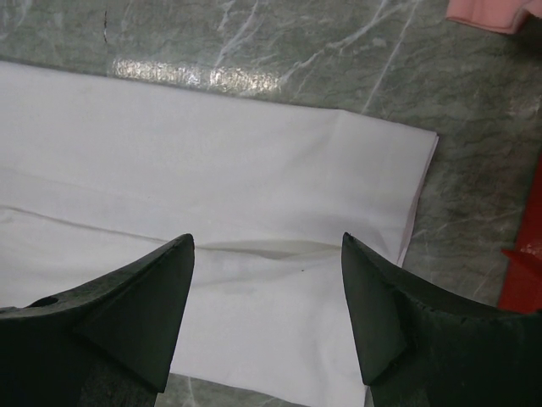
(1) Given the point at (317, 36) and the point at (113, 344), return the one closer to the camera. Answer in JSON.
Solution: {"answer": "point at (113, 344)"}
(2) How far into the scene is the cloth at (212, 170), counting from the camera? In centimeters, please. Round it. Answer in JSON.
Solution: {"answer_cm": 26}
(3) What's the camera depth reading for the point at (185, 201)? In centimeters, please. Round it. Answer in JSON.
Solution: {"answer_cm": 26}
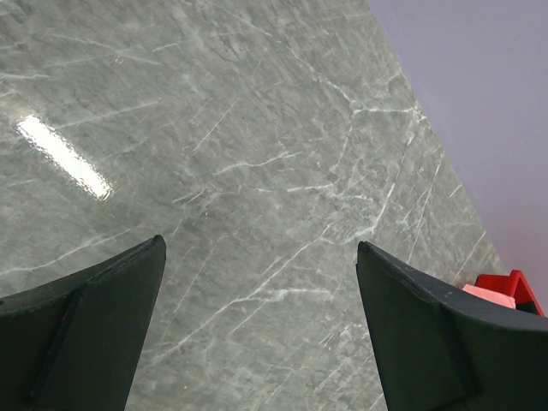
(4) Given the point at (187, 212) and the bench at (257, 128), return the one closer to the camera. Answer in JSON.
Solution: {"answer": "point at (187, 212)"}
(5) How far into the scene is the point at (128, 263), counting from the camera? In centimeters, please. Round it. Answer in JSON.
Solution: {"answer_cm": 11}
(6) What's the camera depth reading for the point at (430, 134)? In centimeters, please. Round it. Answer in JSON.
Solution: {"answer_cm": 63}
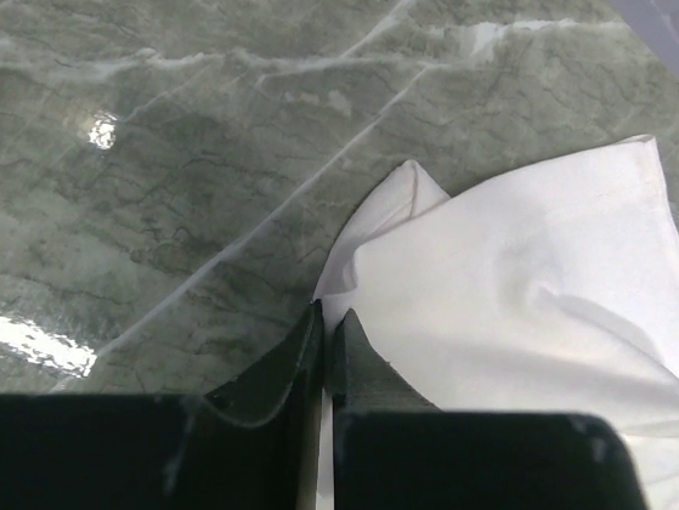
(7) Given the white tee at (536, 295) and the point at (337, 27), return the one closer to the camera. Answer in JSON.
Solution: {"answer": "point at (337, 27)"}
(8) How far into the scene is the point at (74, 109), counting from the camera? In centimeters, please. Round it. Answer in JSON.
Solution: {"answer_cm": 13}
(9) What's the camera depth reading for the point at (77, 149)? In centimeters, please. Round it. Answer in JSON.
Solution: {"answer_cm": 13}
